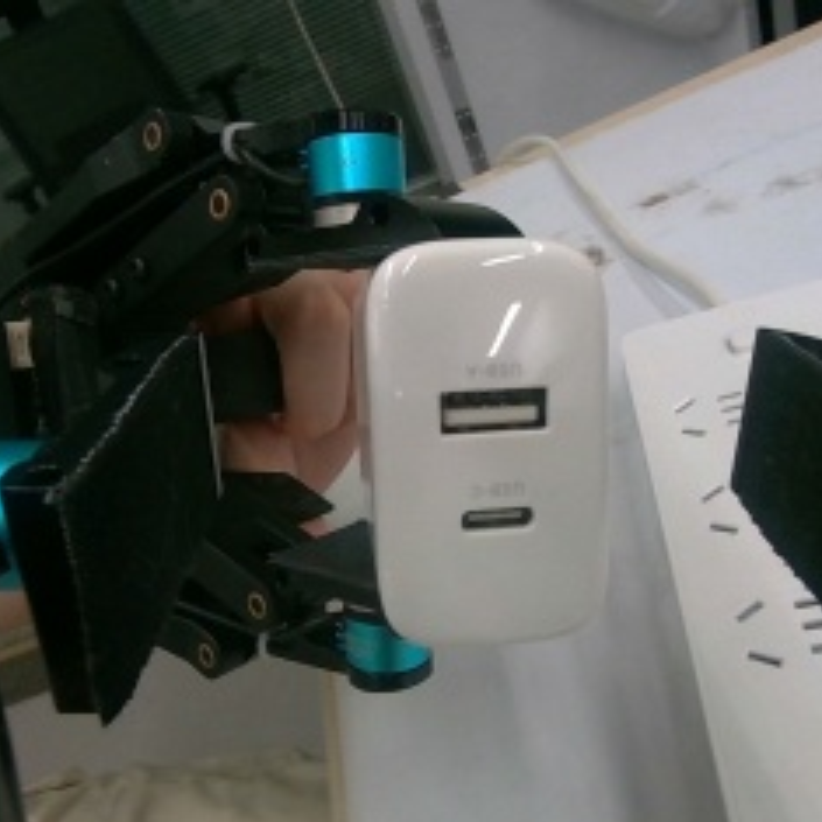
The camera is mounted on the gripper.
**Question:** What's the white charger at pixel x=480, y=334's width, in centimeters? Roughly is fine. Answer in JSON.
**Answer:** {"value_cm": 3}

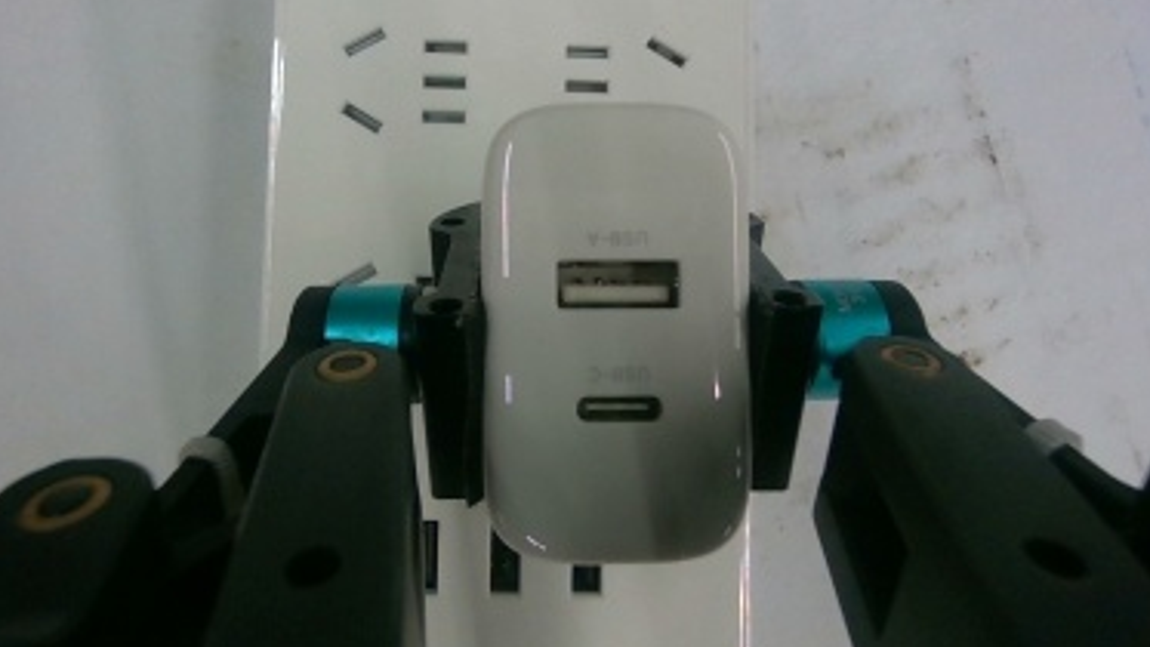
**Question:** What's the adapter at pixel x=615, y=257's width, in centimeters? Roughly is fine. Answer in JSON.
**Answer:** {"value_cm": 3}

